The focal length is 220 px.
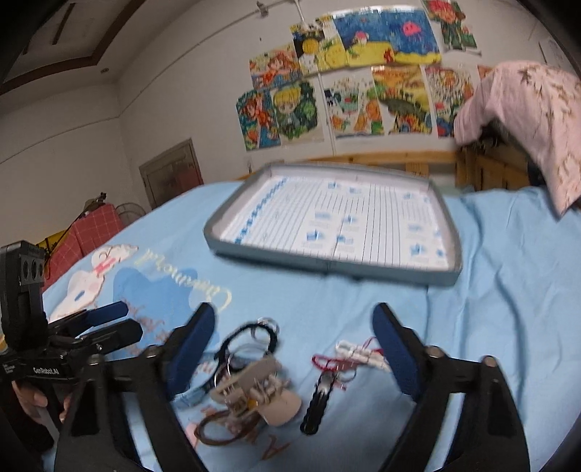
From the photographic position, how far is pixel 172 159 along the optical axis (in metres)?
1.578

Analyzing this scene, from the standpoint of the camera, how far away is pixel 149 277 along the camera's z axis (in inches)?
11.22

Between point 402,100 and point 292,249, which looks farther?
point 402,100

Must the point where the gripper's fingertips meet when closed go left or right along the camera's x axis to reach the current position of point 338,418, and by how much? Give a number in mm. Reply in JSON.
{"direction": "right", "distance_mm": 32}

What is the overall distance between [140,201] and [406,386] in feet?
8.927

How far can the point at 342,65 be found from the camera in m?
0.827

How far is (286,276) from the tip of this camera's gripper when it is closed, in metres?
0.152

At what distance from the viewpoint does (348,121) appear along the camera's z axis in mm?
982

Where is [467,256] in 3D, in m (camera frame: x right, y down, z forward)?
(0.237, 0.015, 0.234)

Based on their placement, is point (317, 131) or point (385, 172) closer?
point (385, 172)

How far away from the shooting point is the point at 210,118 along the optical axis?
4.144 ft

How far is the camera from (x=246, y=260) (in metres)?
0.317

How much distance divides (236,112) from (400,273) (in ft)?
4.475

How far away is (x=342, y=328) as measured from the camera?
209mm

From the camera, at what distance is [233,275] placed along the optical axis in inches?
11.64

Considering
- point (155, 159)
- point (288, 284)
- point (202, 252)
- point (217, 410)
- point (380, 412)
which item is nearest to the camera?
point (380, 412)

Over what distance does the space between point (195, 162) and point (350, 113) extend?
3.794 feet

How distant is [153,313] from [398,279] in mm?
301

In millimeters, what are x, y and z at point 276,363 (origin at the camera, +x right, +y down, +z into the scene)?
(-11, 82, 140)

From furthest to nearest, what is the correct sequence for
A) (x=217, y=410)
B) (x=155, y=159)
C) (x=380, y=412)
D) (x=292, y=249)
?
(x=155, y=159) > (x=292, y=249) > (x=217, y=410) > (x=380, y=412)

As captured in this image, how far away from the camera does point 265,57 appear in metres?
0.931

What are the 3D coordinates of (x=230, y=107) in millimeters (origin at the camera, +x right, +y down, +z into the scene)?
(-386, -863, 1175)

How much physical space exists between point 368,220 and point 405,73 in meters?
0.979

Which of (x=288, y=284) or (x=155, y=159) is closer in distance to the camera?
(x=288, y=284)

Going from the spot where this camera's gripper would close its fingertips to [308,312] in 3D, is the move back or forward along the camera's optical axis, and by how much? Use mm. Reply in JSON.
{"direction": "forward", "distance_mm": 104}

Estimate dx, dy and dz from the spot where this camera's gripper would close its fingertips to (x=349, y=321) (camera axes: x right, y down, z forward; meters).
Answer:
(0.057, 0.042, 0.086)

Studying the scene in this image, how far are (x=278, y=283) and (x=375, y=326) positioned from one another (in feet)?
0.596
